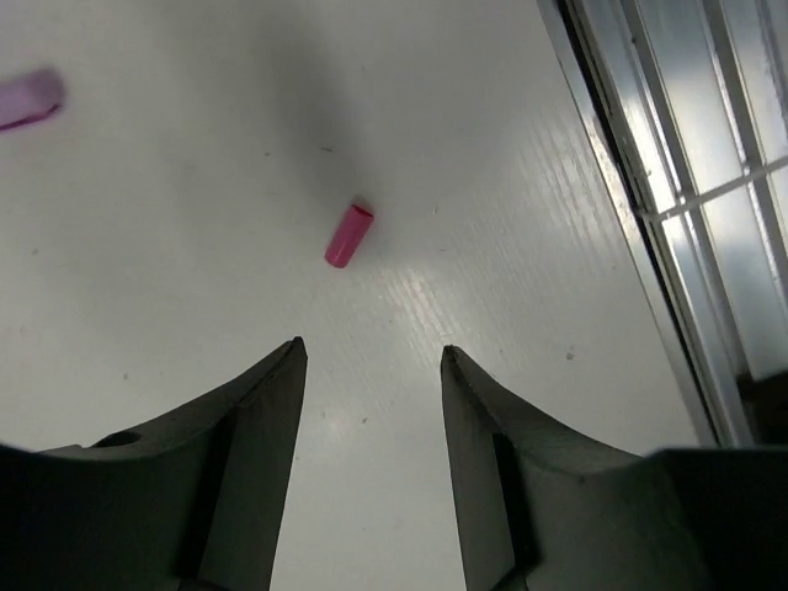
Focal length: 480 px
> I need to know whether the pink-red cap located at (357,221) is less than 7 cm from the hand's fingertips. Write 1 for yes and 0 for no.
0
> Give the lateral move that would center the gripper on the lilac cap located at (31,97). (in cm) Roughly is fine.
That's 16 cm to the left.
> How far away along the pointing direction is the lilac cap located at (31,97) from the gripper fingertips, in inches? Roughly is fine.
Close to 5 in.
